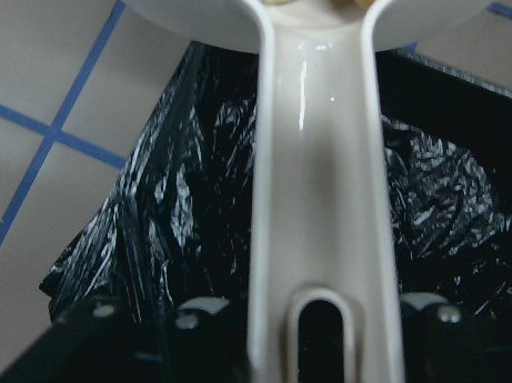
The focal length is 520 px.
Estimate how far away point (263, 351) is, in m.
0.112
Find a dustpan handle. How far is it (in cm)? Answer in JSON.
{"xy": [323, 247], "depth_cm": 13.6}
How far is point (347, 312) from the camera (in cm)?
12.4
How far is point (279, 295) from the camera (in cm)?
12.3
